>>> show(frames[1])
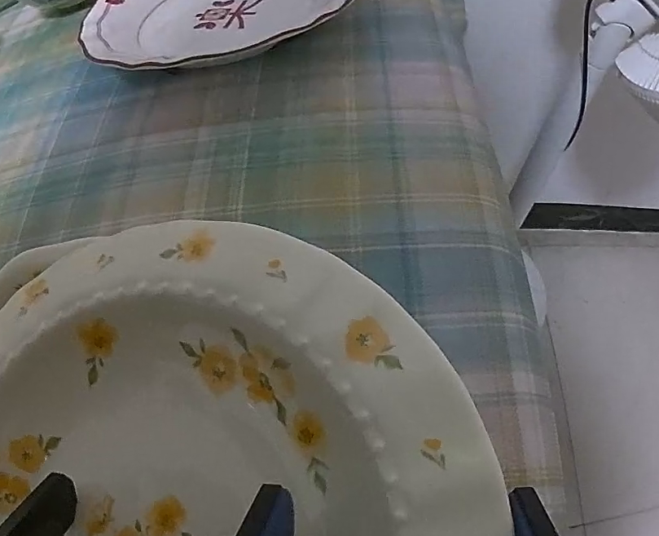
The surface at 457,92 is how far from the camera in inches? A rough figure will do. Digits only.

10

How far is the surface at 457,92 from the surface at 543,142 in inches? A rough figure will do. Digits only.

17

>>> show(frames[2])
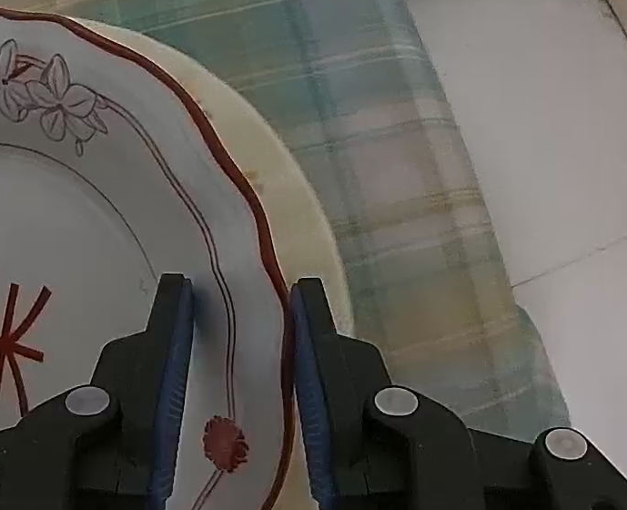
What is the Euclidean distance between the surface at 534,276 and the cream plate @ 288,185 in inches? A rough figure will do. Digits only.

36

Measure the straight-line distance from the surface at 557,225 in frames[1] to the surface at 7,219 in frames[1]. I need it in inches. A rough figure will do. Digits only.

42

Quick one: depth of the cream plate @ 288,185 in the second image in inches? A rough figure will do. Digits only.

4

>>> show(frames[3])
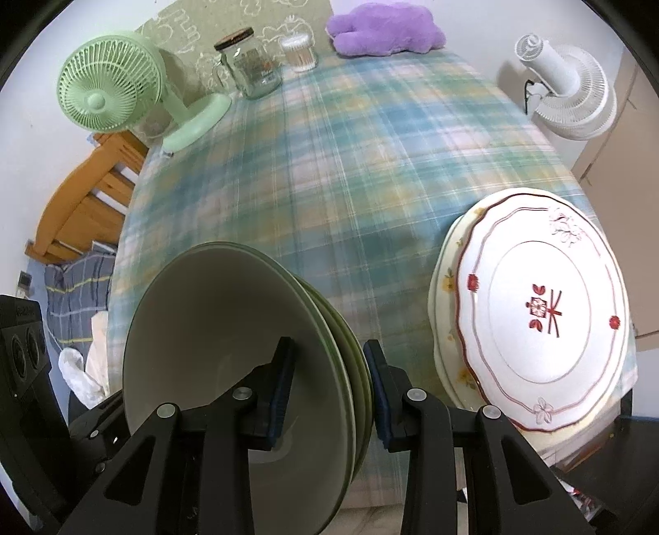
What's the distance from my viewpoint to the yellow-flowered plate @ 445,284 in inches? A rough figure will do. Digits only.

6

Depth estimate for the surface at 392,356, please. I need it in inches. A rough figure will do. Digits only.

8

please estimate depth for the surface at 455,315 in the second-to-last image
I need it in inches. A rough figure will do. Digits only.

7

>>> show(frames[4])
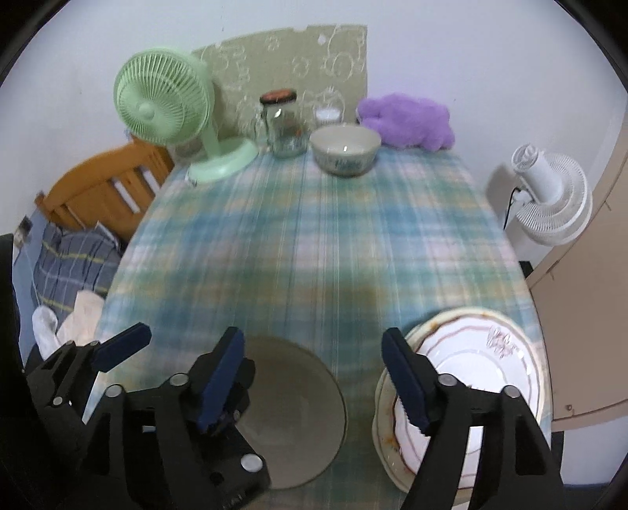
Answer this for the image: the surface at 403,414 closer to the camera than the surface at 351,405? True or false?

true

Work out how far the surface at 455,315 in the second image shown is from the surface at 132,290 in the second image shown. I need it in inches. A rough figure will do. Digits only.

4

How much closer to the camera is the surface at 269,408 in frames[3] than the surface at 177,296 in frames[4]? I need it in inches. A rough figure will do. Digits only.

10

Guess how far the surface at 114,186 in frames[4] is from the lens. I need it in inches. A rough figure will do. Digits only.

24

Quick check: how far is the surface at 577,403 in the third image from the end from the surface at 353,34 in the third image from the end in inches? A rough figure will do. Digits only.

36

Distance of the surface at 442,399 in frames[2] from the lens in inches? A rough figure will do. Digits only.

7

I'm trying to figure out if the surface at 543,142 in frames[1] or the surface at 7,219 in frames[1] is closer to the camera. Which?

surface at 7,219 in frames[1]

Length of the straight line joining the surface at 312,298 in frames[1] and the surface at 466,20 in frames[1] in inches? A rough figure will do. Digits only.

24

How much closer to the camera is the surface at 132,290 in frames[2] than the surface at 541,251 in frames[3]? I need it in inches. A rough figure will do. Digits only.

1

